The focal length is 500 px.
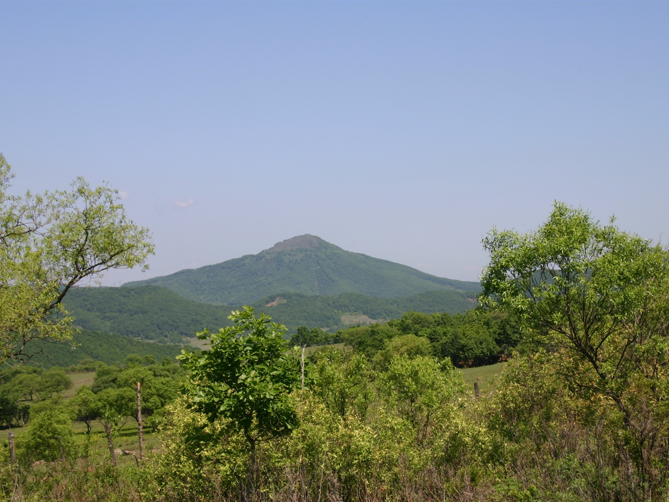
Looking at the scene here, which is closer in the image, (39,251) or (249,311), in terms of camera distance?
(249,311)

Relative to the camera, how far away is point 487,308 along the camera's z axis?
58.3 ft

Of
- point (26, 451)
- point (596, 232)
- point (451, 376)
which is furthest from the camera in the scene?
point (26, 451)

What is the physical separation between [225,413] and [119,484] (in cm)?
863

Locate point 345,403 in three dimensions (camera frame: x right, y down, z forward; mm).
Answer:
(515, 7313, 23821)

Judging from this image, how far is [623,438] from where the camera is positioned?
36.7 feet

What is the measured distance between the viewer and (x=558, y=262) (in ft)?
53.9

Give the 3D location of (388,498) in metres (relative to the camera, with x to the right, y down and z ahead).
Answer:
(1.35, 6.15, 12.30)

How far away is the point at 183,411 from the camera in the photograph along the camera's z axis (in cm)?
1455

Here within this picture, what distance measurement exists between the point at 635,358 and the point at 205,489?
1476 cm

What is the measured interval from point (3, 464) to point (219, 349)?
703 inches

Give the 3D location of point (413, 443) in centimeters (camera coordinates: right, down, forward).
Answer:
(255, 617, 1587)

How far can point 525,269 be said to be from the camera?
1677 cm

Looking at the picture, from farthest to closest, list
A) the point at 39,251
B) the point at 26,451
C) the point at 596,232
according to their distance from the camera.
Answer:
the point at 26,451 → the point at 39,251 → the point at 596,232

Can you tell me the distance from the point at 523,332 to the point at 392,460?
28.4 ft

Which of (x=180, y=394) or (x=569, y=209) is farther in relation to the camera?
(x=569, y=209)

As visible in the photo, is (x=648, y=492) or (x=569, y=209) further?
(x=569, y=209)

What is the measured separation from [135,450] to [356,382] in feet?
172

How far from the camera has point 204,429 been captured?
12.9m

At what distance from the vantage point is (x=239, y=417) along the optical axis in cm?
1171

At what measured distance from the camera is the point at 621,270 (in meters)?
15.4

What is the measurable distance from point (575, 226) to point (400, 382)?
12013mm

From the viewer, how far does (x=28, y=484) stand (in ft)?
56.6
